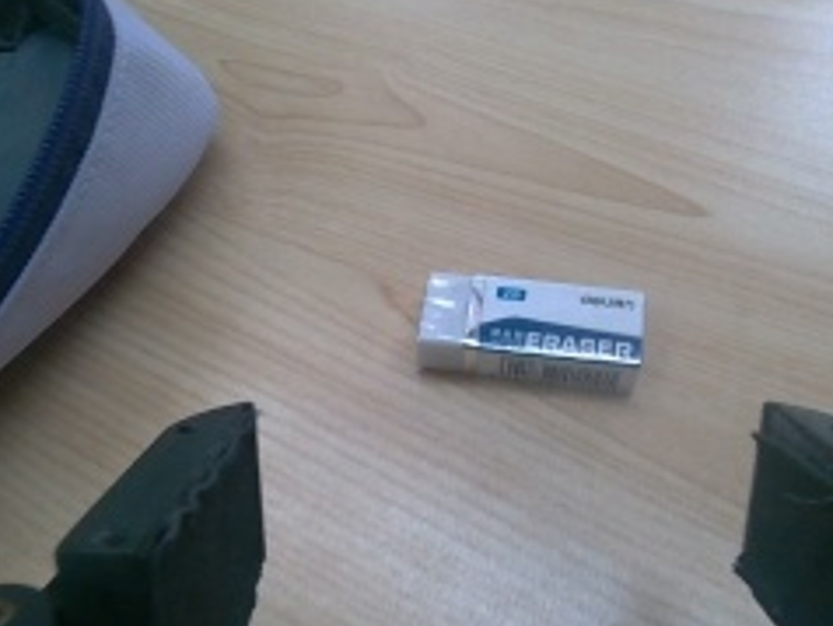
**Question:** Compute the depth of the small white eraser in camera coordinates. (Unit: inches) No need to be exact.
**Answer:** 6 in, roughly.

